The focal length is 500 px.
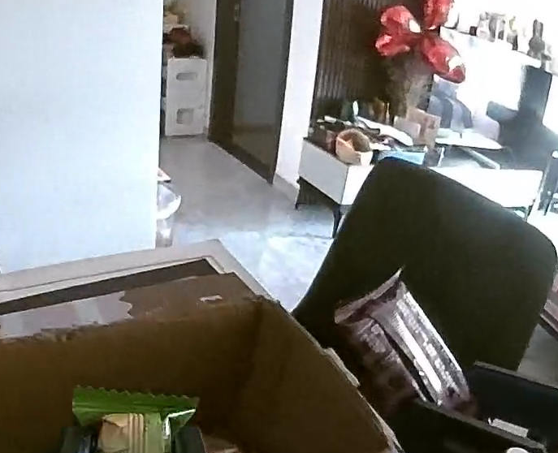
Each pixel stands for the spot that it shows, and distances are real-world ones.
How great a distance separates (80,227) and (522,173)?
290.0 cm

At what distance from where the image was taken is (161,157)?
3.23m

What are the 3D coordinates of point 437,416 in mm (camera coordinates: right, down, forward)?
(51, 54, 141)

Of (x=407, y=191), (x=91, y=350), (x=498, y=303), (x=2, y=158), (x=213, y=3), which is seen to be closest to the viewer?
(x=91, y=350)

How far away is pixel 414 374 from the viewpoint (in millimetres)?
155

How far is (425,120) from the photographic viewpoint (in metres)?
2.69

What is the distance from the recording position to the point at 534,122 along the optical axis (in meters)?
3.40

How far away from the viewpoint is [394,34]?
2.46 m

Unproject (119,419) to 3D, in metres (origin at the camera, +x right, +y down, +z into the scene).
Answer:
(-0.036, 0.044, 0.104)

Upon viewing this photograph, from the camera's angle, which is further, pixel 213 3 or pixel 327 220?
pixel 213 3

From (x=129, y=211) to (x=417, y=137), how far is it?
177.1cm

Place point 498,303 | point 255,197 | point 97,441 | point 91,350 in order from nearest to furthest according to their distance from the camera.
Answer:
1. point 97,441
2. point 91,350
3. point 498,303
4. point 255,197

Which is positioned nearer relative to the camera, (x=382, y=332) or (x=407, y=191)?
(x=382, y=332)

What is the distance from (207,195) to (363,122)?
0.95 meters

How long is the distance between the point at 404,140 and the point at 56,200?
181.2 centimetres

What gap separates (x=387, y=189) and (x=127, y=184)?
859mm

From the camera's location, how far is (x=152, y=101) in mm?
1360

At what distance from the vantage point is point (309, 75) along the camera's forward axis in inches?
101.11

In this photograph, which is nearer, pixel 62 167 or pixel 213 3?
pixel 62 167

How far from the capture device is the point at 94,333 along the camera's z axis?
280 millimetres

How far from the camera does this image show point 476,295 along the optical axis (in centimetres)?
71.6

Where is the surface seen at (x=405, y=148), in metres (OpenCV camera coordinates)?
(0.669, -0.413, 2.525)

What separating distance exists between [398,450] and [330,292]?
466 mm
